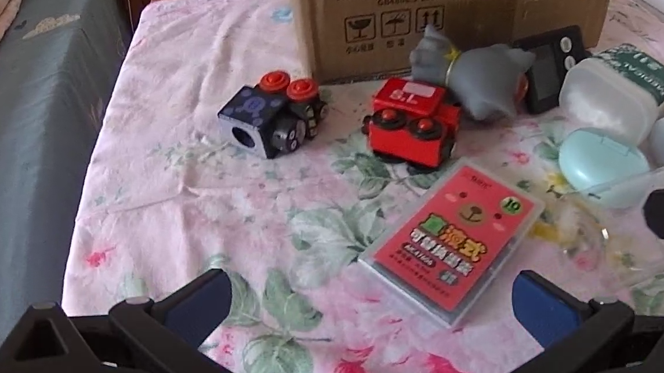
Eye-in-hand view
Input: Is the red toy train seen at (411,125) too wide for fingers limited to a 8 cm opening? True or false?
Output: False.
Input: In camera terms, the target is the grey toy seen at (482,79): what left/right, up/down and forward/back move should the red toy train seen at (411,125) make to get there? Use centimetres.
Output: right: 4.5, up: 3.1, forward: 1.9
